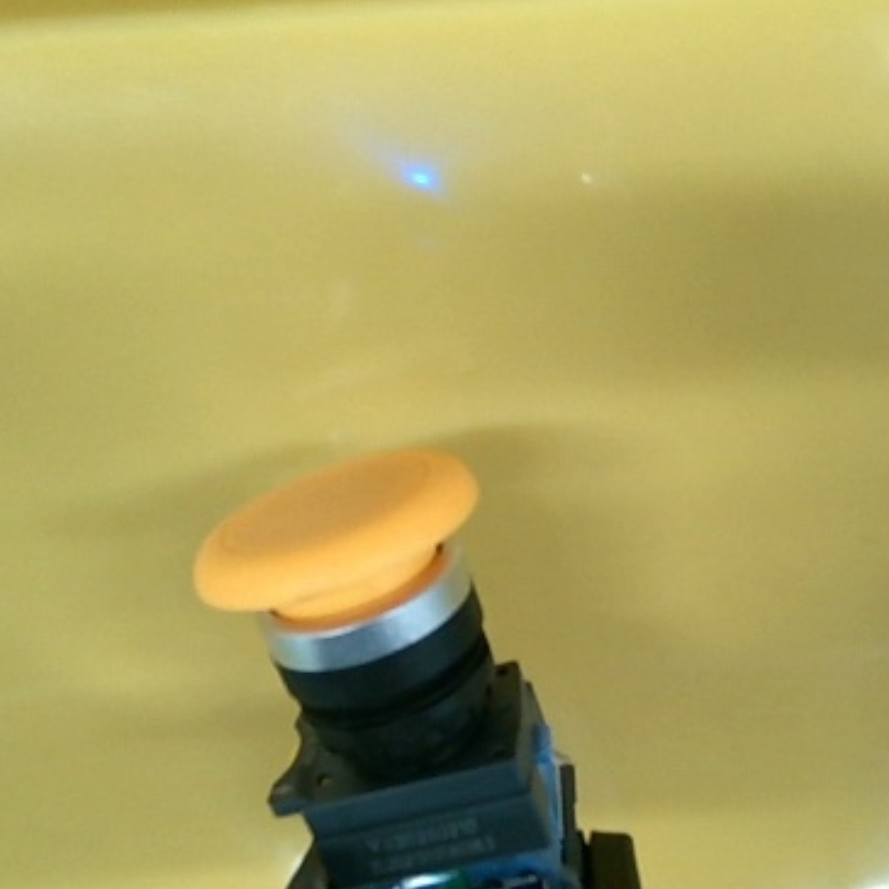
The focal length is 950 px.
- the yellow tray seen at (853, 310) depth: 6 in
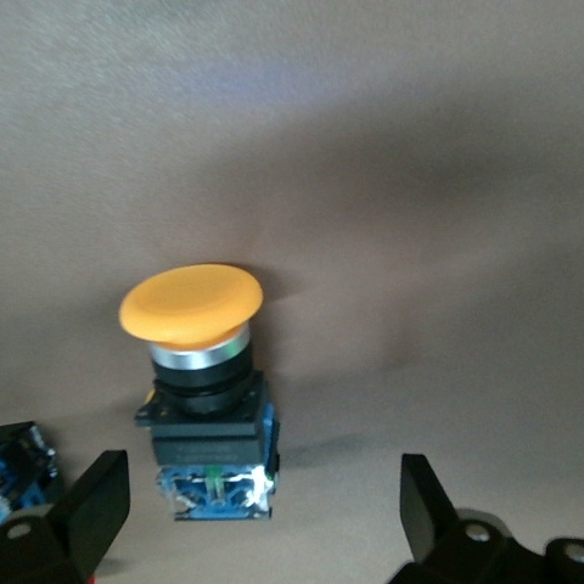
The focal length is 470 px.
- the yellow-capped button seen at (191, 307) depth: 5 in
